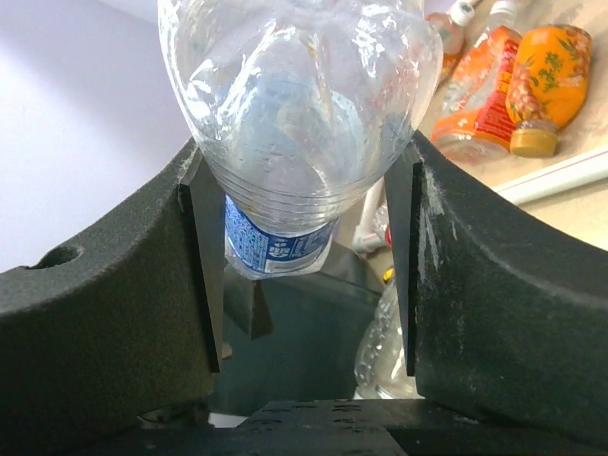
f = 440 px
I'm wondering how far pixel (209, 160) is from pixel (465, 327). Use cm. 7.1
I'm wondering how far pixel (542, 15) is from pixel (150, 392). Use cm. 64.1
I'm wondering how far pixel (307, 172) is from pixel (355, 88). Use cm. 2.2
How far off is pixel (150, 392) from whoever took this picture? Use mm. 83
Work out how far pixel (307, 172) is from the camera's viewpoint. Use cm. 10.5
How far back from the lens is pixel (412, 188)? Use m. 0.101
